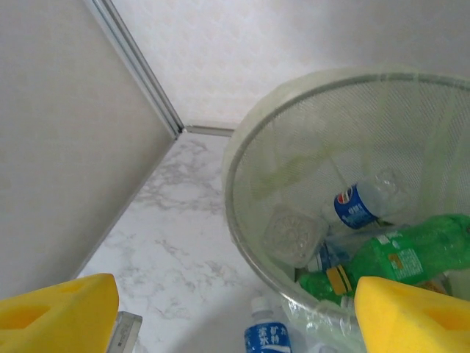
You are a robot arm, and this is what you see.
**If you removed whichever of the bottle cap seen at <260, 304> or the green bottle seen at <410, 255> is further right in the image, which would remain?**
the bottle cap

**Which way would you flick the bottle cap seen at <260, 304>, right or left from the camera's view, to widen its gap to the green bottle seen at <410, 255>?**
left

